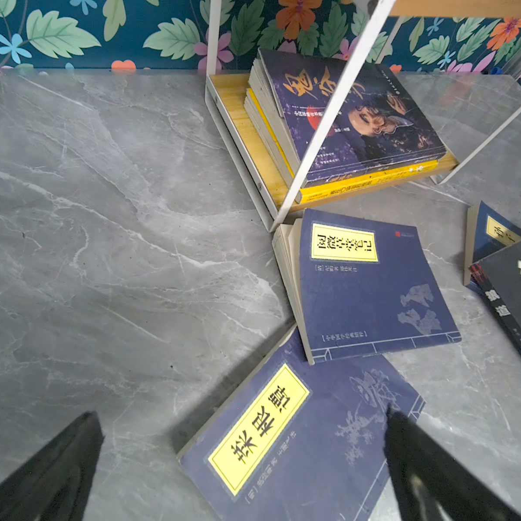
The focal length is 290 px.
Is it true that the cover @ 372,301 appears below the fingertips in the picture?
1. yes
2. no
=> 2
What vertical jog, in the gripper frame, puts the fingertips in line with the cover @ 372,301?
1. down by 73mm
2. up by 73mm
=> 1
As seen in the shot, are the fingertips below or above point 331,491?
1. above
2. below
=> 1
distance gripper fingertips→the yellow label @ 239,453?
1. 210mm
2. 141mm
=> 2
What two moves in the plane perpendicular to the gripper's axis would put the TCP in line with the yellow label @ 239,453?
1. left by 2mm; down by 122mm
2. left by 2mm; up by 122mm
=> 1
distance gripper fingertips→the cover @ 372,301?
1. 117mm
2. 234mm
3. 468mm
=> 2
